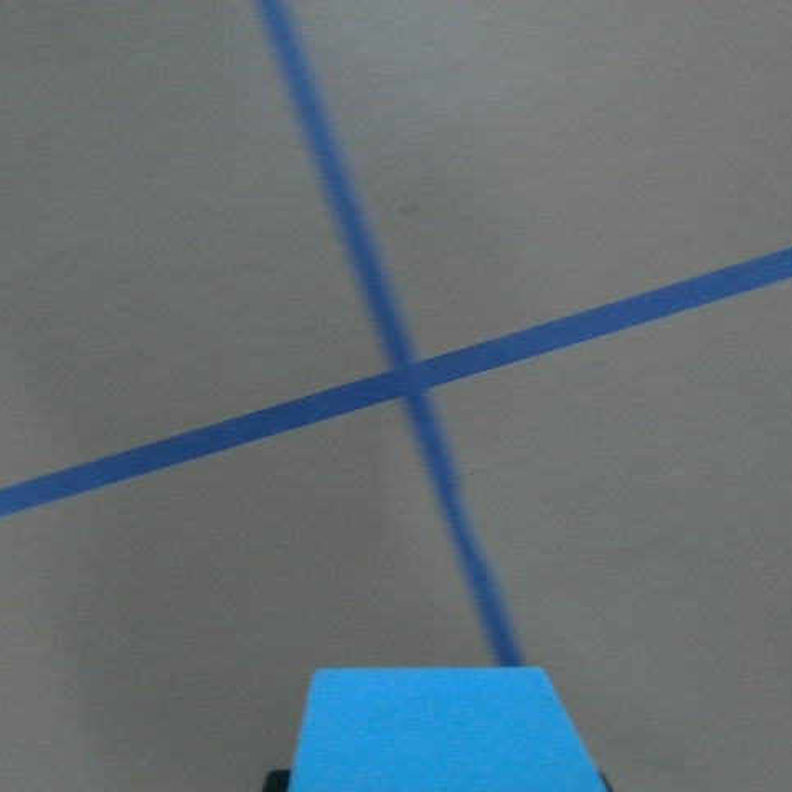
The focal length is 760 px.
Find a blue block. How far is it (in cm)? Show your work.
Location: (385, 730)
Opposite edges: (302, 730), (575, 730)
Apparent span = 575 - 302 = 273 px
Real span: about 4.8 cm
Depth = focal length * real span / apparent span = 760 * 4.8 / 273 = 13.4 cm
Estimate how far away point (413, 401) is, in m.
0.272
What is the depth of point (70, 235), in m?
0.271
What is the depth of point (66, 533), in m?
0.278
